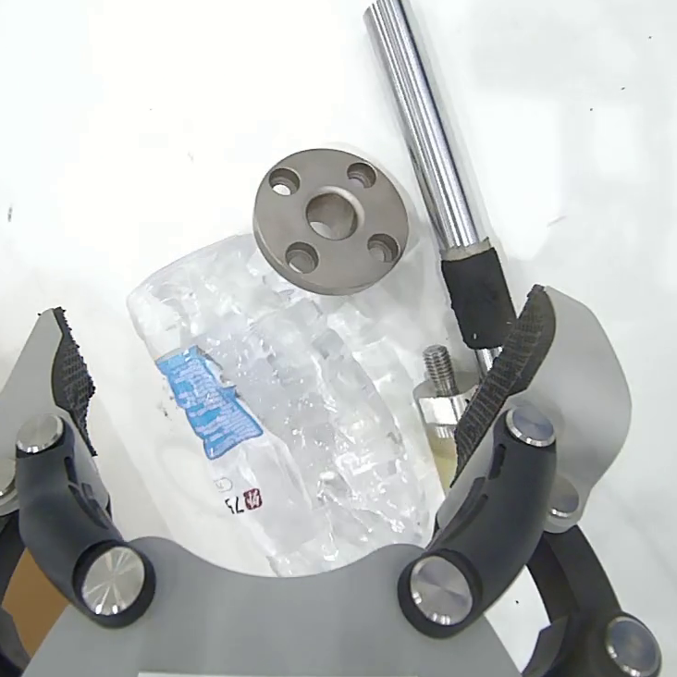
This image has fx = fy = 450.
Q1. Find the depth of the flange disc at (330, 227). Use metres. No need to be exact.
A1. Approximately 0.16m.

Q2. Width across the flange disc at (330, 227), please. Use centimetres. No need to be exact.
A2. Approximately 6cm.

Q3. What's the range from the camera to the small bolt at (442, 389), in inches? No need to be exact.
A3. Approximately 6in.

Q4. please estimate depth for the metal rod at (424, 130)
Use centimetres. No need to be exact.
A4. Approximately 15cm.

